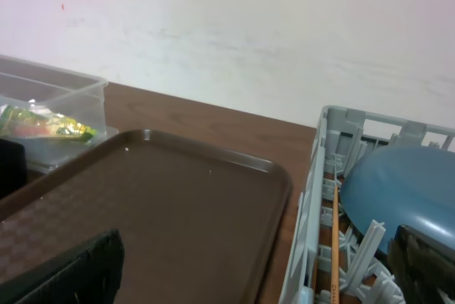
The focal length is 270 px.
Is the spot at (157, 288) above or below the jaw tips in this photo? Below
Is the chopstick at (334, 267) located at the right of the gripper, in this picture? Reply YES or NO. YES
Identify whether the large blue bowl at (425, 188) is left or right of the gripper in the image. Right
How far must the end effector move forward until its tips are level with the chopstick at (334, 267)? About 12.4 cm
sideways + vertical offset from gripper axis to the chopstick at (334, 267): Right by 8.0 cm, down by 14.3 cm
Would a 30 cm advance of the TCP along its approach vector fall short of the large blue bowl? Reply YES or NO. NO
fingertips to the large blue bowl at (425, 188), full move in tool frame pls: Right by 16.6 cm, down by 7.0 cm, forward by 15.1 cm
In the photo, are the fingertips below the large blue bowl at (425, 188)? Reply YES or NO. YES
